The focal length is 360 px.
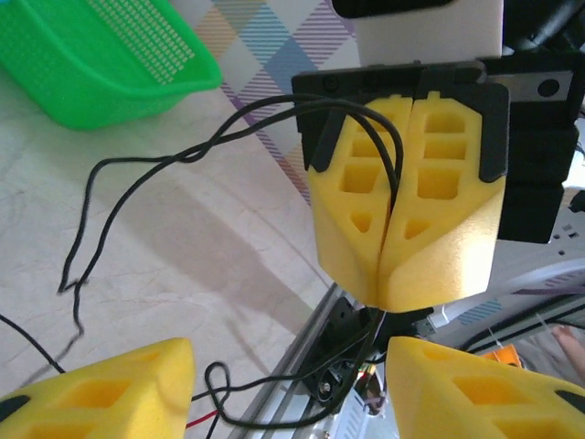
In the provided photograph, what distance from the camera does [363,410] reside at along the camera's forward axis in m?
0.477

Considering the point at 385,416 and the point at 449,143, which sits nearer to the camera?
the point at 449,143

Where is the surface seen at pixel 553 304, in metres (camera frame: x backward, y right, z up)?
(-0.655, 0.491, -0.154)

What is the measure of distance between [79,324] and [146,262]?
3.61 inches

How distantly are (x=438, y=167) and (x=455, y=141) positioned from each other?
0.037 feet

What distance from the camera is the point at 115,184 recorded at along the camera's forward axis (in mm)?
388

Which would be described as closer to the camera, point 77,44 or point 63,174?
point 63,174

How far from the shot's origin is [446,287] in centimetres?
8.6

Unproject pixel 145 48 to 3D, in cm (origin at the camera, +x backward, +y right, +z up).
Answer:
(-52.5, -20.9, 25.3)

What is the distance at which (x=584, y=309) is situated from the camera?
636mm

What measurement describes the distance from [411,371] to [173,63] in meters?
0.554

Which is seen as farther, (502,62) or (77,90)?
(77,90)

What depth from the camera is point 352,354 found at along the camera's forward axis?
1.544 feet

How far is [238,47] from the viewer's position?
2.550 ft

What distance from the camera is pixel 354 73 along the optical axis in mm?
134

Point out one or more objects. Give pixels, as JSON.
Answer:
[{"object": "thin black cable", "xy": [145, 170]}]

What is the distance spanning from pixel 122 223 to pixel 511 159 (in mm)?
344

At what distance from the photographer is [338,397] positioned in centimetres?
43.4
